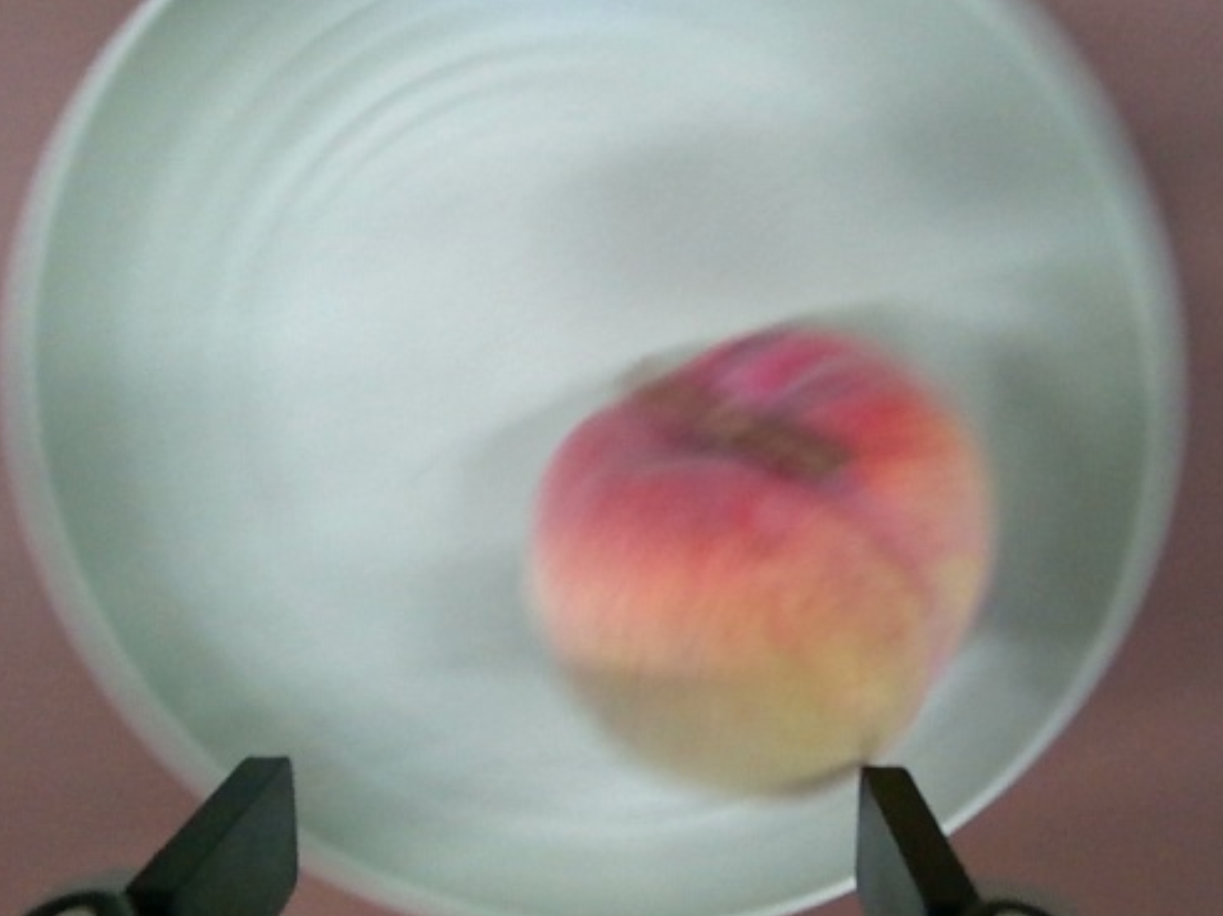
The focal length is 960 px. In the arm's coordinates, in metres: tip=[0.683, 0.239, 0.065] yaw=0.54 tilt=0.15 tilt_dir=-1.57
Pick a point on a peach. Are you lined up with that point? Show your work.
Peach: pixel (766, 555)
Going straight down, the gripper lands at: (595, 734)
Error right in the picture: about 0.031 m
Error up in the picture: about 0.036 m
Picture right, in the arm's axes = (cos(yaw), sin(yaw)) = (cos(0.54), sin(0.54)) = (0.858, 0.514)
Picture up, in the arm's axes = (-sin(yaw), cos(yaw)) = (-0.514, 0.858)
Move = error right * picture right + error up * picture up = 0.031 * (0.858, 0.514) + 0.036 * (-0.514, 0.858) = (0.008, 0.047) m
New position = tip + move = (0.683, 0.239) + (0.008, 0.047) = (0.691, 0.286) m
Distance to move = sqrt(0.008^2 + 0.047^2) = 0.048 m
Lined up (within 0.02 m)? 0.048 >= 0.02, so no
